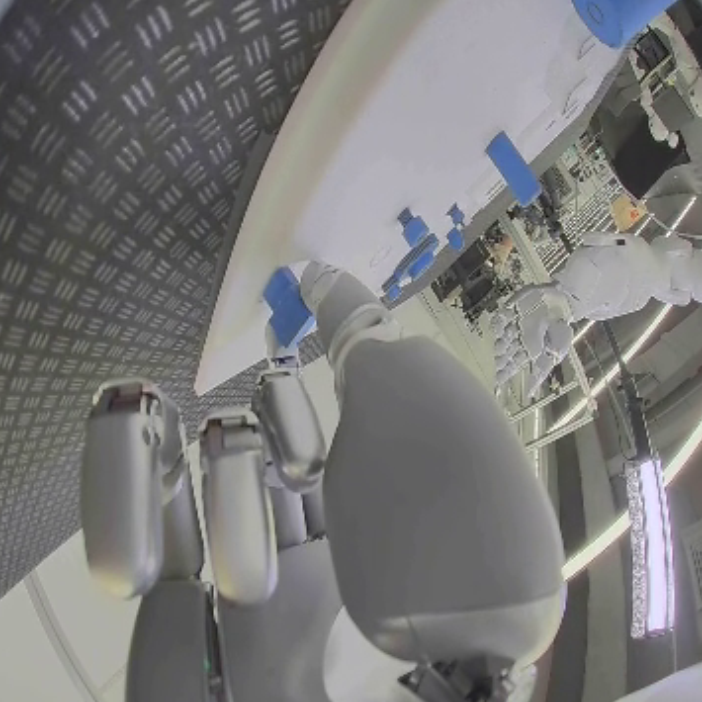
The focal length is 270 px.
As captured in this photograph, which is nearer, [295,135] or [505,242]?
[295,135]

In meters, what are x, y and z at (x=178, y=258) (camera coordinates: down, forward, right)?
(-0.027, 0.082, -0.060)

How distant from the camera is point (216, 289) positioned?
0.111 metres

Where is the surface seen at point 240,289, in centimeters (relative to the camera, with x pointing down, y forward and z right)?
(-2.2, 11.3, -4.9)

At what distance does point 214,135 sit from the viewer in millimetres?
60

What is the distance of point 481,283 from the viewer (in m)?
1.943

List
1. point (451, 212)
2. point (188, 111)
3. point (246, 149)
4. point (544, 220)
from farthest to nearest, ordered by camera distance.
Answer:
point (544, 220), point (451, 212), point (246, 149), point (188, 111)

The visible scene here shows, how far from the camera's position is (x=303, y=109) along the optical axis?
6.7 centimetres

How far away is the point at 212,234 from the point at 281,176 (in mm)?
30

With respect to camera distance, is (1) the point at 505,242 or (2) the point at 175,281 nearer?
(2) the point at 175,281

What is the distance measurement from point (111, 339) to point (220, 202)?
0.059 meters

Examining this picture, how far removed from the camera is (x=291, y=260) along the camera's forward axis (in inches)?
4.78

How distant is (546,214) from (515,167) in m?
0.837

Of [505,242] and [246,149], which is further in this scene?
[505,242]

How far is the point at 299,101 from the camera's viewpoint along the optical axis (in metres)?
0.067

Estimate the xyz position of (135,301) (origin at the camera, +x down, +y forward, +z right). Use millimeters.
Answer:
(-16, 78, -77)

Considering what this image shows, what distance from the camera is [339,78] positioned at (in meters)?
0.059

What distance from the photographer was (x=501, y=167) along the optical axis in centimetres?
13.4

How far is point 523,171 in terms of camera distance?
127 millimetres

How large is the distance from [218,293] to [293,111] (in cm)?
7.2

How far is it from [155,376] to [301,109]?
0.123 m

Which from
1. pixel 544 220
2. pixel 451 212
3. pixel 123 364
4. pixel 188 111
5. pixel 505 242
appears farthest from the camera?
pixel 505 242

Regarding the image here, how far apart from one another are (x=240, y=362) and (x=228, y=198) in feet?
0.405
